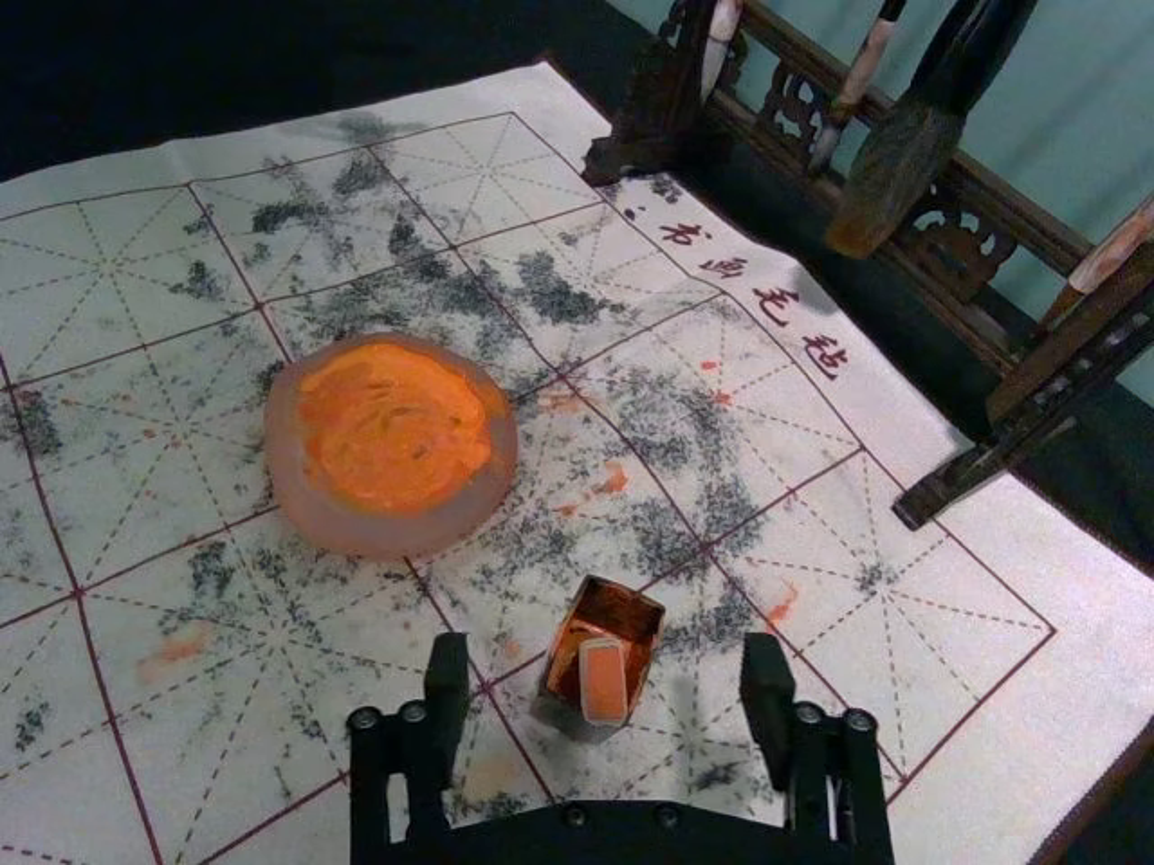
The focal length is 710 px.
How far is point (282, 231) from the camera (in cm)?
35.0
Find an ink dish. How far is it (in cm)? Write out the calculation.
Pixel: (345, 527)
Edges: (265, 446), (516, 446)
Apparent size = 516 - 265 = 251 px
Real size ~ 9.3 cm
Depth = focal length * real size / apparent size = 710 * 9.3 / 251 = 26.3 cm
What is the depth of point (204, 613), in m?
0.235
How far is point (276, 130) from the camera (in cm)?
39.9
